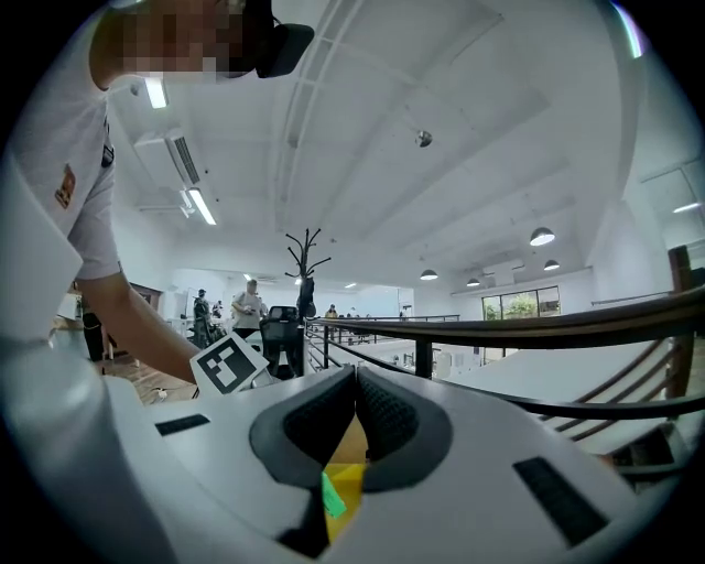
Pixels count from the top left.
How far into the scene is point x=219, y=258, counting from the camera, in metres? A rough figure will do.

4.54 metres

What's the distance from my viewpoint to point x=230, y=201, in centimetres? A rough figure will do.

344 centimetres

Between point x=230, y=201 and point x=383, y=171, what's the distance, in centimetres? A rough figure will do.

383 centimetres

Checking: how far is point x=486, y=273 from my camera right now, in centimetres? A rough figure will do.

639 centimetres

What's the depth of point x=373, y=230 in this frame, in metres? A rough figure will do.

5.42 metres

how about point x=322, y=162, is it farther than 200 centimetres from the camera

yes

